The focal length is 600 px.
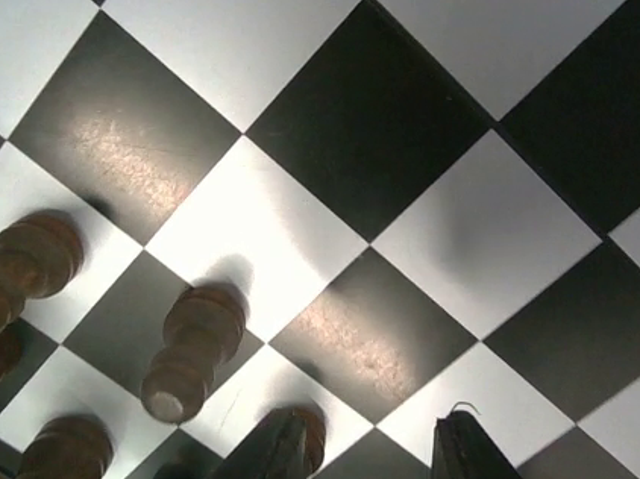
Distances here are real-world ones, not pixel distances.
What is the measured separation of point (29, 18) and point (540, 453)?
13.5 cm

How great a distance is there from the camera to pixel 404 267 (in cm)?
11.6

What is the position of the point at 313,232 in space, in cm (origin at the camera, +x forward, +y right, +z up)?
(11.6, -0.1, 0.1)

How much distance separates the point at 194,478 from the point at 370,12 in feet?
0.367

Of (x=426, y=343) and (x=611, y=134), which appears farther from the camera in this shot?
(x=426, y=343)

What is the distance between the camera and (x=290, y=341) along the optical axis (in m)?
0.126

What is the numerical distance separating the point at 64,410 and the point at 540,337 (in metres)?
0.107

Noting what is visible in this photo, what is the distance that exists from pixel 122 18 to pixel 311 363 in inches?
2.98

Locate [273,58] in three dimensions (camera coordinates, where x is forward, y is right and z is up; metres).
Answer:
(0.104, -0.008, 0.031)

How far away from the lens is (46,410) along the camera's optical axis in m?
0.140

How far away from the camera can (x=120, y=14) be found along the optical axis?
10.4 cm

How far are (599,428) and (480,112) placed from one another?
77 millimetres

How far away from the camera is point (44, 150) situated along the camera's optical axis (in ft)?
0.377

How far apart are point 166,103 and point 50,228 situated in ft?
0.110

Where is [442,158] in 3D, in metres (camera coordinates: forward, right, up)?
(0.107, 0.022, 0.015)

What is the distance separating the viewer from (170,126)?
110mm

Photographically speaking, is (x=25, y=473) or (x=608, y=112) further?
(x=25, y=473)

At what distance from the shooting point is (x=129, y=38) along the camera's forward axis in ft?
0.344

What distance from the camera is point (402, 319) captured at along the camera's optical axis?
12.1 centimetres

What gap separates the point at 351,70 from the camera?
10.3 cm

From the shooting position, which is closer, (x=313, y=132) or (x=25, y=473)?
(x=313, y=132)
